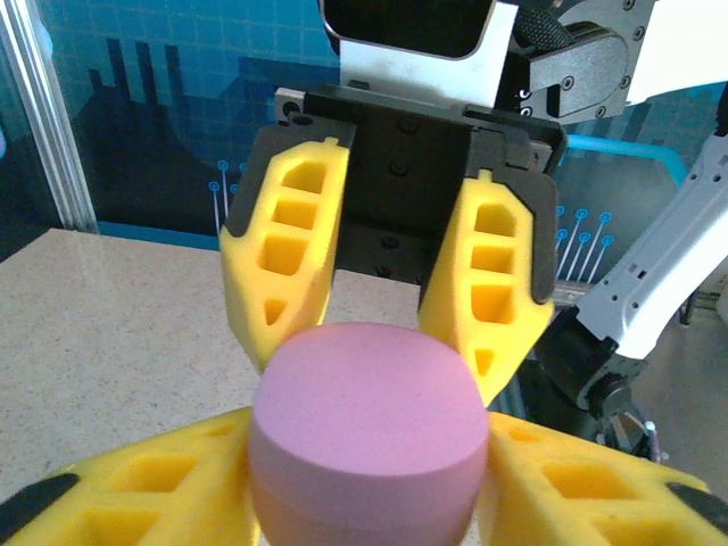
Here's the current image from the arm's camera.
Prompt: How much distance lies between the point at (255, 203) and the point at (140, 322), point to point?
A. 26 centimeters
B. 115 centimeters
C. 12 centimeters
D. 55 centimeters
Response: D

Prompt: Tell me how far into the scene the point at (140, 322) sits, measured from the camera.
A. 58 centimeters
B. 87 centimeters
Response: A

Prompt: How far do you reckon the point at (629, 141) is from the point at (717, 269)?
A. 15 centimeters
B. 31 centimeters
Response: B

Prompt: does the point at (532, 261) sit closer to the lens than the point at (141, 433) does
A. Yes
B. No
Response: A

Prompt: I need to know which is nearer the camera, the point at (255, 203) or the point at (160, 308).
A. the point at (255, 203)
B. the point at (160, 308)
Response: A

